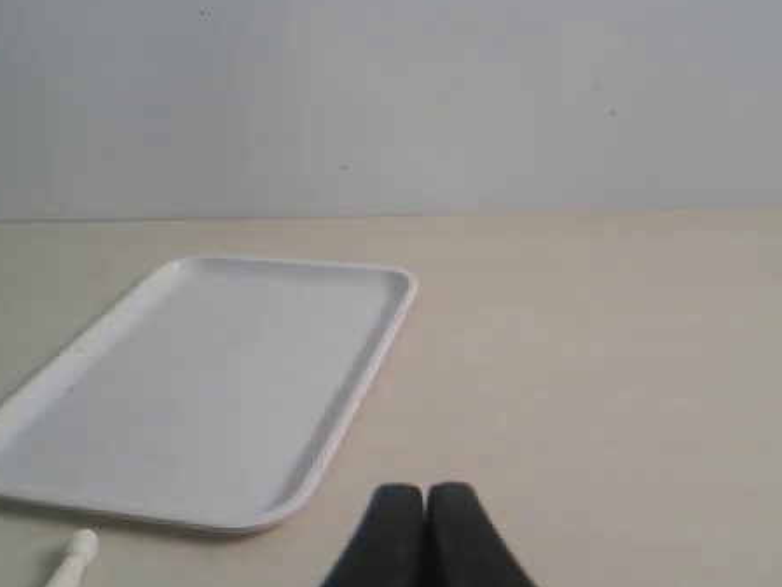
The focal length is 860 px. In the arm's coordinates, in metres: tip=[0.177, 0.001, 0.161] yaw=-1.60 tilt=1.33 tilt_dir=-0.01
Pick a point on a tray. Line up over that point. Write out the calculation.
Tray: pixel (198, 385)
Going straight down, the gripper lands: below the picture
Offset right in the picture: about -0.138 m
Offset up in the picture: about 0.305 m
Picture right, in the arm's axes = (cos(yaw), sin(yaw)) = (cos(-1.60), sin(-1.60)) = (-0.029, -1.000)
Picture up, in the arm's axes = (-sin(yaw), cos(yaw)) = (1.000, -0.029)
Move = offset right * picture right + offset up * picture up = -0.138 * (-0.029, -1.000) + 0.305 * (1.000, -0.029) = (0.309, 0.129) m
New position = tip + move = (0.177, 0.001) + (0.309, 0.129) = (0.486, 0.130) m
Distance to move = sqrt(0.309^2 + 0.129^2) = 0.335 m
Lined up before moving (within 0.02 m)? 0.335 >= 0.02, so no
